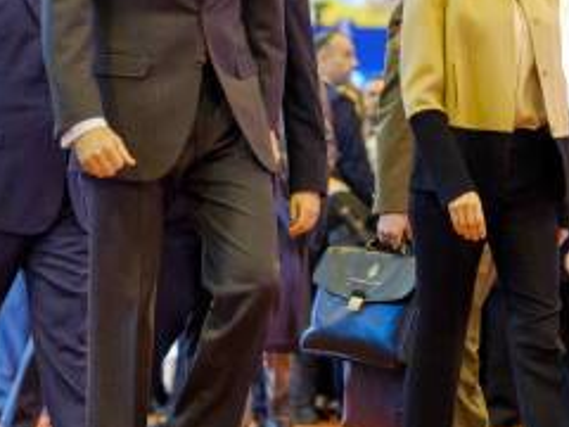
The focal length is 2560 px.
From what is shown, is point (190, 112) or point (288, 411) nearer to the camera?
point (190, 112)

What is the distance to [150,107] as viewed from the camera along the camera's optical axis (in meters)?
4.72

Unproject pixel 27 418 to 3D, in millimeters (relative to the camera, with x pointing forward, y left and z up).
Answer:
(7918, 785, -627)

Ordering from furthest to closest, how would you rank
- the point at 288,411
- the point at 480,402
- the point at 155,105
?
the point at 288,411
the point at 480,402
the point at 155,105

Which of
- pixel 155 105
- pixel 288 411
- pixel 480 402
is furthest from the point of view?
pixel 288 411

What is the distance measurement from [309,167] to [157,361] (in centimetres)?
175

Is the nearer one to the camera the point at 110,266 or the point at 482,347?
the point at 110,266

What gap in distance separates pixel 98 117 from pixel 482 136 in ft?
2.77

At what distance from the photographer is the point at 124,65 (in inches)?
187

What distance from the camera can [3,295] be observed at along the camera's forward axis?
6.05 m

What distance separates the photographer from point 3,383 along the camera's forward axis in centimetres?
1015

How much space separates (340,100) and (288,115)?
5.12 m

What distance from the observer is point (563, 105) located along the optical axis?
510 centimetres

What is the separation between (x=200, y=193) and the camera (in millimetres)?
4829

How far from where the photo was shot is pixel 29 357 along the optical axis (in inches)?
306

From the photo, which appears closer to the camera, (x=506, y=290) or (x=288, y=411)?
(x=506, y=290)

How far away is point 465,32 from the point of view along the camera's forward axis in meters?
5.11

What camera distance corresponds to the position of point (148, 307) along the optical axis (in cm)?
487

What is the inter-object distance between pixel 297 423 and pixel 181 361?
4055 millimetres

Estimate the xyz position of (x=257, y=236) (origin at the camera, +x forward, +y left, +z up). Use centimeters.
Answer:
(477, 5, -4)

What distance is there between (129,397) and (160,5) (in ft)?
2.41

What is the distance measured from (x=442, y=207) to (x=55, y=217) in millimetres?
1219

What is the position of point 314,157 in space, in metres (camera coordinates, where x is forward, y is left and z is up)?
(5.16, -0.06, 0.11)
